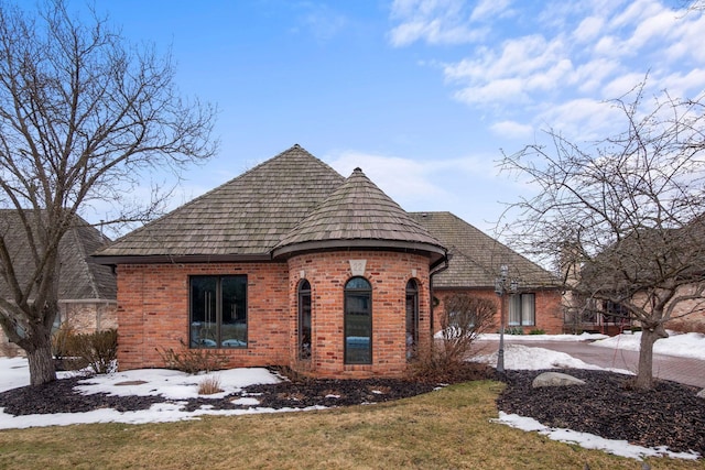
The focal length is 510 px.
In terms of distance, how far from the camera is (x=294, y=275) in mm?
11266

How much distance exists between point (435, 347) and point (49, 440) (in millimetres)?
7005

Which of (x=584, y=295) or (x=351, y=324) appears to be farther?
(x=351, y=324)

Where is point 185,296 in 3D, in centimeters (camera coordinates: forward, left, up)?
(1205, 396, -146)

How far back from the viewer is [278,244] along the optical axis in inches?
438

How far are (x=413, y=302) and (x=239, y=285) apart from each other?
164 inches

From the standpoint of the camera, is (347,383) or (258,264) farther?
(258,264)

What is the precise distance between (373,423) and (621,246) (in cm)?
390

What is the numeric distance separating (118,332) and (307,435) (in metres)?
7.45

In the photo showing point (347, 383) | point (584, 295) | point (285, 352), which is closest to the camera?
point (584, 295)

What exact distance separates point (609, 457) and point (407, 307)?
18.7 feet

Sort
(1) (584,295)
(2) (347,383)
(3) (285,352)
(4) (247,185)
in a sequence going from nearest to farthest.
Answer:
(1) (584,295)
(2) (347,383)
(3) (285,352)
(4) (247,185)

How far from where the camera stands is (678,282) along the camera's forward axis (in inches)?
264

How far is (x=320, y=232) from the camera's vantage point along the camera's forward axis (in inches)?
406

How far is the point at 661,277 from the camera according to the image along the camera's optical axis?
6.16 meters

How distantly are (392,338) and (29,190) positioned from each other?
767cm

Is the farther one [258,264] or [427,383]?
[258,264]

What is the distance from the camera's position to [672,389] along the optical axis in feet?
27.4

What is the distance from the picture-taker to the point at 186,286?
1208 centimetres

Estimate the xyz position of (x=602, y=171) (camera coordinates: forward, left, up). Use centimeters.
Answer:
(642, -315, 81)

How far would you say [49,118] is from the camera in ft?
32.5

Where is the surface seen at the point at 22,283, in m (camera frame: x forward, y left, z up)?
(18.64, 12.10, -1.78)

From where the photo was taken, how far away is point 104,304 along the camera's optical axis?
18109mm
